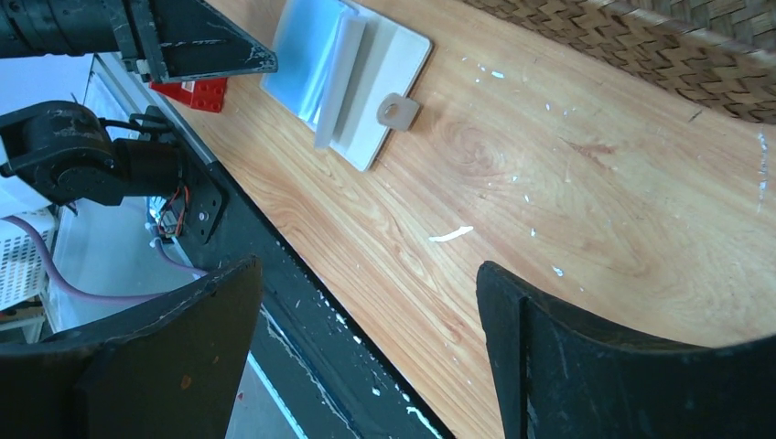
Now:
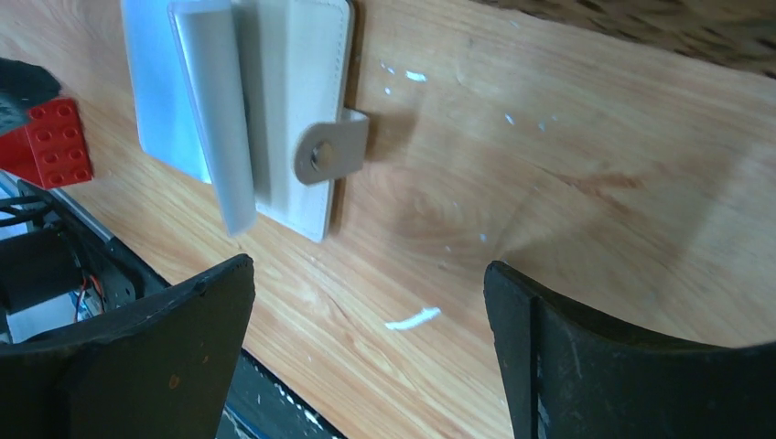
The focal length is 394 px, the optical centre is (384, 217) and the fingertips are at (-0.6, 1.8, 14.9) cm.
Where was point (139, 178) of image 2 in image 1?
[263, 116]
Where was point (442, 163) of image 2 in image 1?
[500, 128]
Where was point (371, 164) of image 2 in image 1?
[453, 123]
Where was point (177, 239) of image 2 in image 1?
[277, 165]
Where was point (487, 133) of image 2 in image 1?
[533, 114]
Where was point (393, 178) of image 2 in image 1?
[465, 135]
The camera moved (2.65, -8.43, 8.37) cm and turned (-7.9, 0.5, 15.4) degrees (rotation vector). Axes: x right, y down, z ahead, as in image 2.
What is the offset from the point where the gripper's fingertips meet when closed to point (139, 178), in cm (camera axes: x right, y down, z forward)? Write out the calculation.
Same point in image 1: (263, 116)
Lens distortion: small
Corrected for the turn = (263, 116) rotated by (7.9, -0.5, -15.4) degrees = (223, 95)
Disparity in x = 223 - 139 = 84 px
Pixels from centre = 223 - 384 = -161 px
Depth = (focal length * move right - pixels from centre * move ahead) / disparity = (394 * 2.65 - (-161) * 8.37) / 84 = (1044.1 - (-1347.57)) / 84 = 2391.67 / 84 = 28.5 cm
Right of the camera ~ -17.9 cm
Down from the camera ~ -2.8 cm
Offset = (right, down, depth) - fingertips = (-17.9, -2.8, 28.5) - (-0.6, 1.8, 14.9) = (-17.3, -4.6, 13.6) cm
If I closed now, would that point be between the fingertips? no
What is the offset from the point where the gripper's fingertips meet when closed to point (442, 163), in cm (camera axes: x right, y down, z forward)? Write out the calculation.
Same point in image 1: (500, 128)
Lens distortion: small
Corrected for the turn = (500, 128) rotated by (7.9, -0.5, -15.4) degrees = (465, 41)
Disparity in y = 41 - 163 = -122 px
Pixels from centre = 41 - 217 = -176 px
Depth = (focal length * move down - pixels from centre * move ahead) / disparity = (394 * (-8.43) - (-176) * 8.37) / (-122) = (-3321.42 - (-1473.12)) / (-122) = -1848.3 / (-122) = 15.2 cm
Right of the camera = (x - centre x) * depth / focal length = (442 - 384) * 15.2 / 394 = 2.2 cm
Down from the camera = (y - centre y) * depth / focal length = (163 - 217) * 15.2 / 394 = -2.1 cm
Offset = (right, down, depth) - fingertips = (2.2, -2.1, 15.2) - (-0.6, 1.8, 14.9) = (2.8, -3.9, 0.3) cm
If I closed now, would that point be between the fingertips? no
